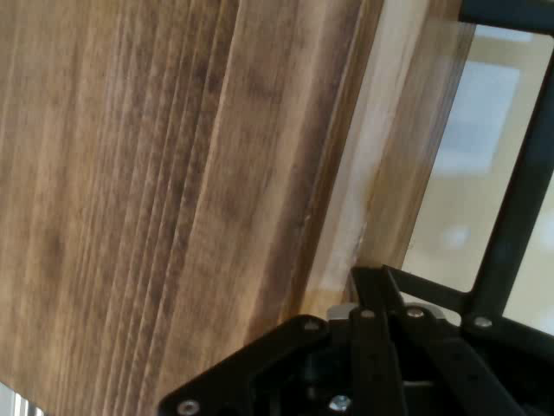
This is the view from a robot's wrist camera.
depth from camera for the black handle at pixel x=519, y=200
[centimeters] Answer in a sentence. It's about 21.8 cm away.
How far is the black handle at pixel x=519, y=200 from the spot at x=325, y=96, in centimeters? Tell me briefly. approx 9.6 cm
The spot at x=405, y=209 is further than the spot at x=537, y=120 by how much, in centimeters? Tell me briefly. Estimated 4.3 cm.
